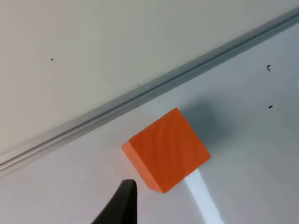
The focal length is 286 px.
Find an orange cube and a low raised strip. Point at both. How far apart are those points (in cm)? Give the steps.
Orange cube: pixel (166, 150), depth ≈ 22.2 cm
Low raised strip: pixel (139, 95), depth ≈ 28.3 cm
Offset across the image ≈ 5.3 cm
Depth offset = 28.3 − 22.2 = 6.1 cm
Distance = √(offset across the image² + depth offset²) = √(5.3² + 6.1²) = 8.1 cm
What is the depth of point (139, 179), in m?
0.266
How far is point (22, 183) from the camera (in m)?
0.243
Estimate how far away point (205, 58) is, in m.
0.309
